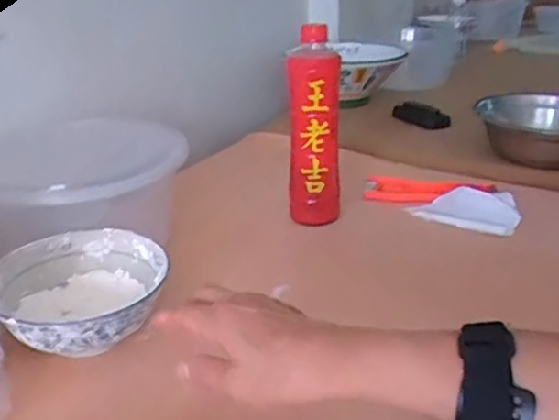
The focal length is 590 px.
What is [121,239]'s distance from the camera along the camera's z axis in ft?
1.856

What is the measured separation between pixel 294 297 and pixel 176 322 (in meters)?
0.542

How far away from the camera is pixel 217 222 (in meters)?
0.976

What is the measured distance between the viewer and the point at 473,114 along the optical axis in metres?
0.859

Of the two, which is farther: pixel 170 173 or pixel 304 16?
pixel 304 16

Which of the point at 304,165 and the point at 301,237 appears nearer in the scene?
the point at 304,165

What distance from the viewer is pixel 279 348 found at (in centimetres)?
33.5

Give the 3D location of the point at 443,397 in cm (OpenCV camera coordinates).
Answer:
(8.5, 9.7, 30.7)

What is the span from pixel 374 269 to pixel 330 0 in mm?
751

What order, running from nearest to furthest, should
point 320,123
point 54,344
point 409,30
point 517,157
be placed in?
point 54,344 → point 320,123 → point 517,157 → point 409,30

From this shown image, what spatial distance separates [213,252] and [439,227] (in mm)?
402

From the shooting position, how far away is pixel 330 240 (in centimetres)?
85.1

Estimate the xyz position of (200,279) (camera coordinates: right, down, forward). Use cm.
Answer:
(-13.4, 11.7, 100.5)

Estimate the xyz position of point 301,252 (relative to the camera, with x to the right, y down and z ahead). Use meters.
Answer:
(0.034, 0.064, 0.889)

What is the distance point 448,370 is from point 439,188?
505 mm

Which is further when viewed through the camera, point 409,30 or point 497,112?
point 409,30

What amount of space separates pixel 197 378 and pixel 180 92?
3.503ft

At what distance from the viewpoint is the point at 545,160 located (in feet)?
2.734

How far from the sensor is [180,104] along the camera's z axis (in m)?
1.381

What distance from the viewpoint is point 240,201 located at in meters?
0.953

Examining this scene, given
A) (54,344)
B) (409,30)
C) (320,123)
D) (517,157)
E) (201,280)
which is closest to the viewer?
(54,344)

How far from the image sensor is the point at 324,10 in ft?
4.507

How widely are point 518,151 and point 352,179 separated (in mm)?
258
